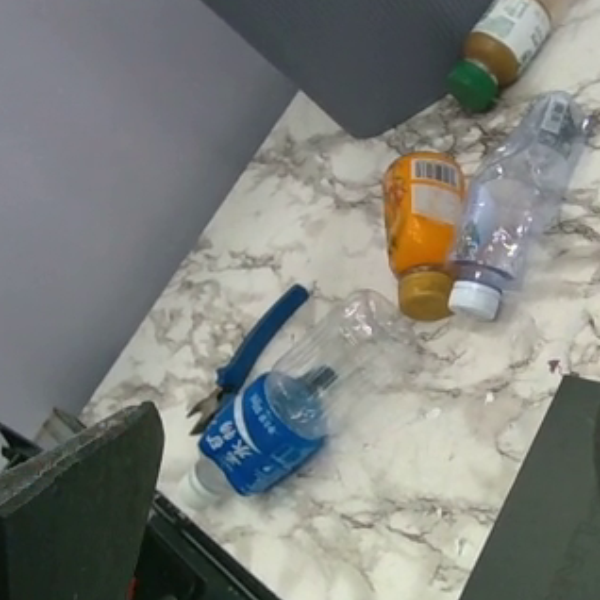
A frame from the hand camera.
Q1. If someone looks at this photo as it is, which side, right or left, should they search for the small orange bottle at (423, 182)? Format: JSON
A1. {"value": "right"}

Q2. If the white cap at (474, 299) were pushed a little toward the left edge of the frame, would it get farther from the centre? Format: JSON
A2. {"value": "no"}

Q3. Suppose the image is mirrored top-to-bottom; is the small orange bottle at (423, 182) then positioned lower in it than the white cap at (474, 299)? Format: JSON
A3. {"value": "yes"}

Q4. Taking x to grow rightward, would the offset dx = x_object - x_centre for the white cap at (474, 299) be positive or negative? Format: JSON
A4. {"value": "positive"}

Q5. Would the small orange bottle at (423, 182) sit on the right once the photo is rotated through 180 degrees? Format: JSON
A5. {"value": "no"}

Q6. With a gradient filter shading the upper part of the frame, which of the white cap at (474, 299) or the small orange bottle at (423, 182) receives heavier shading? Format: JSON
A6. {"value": "the small orange bottle"}

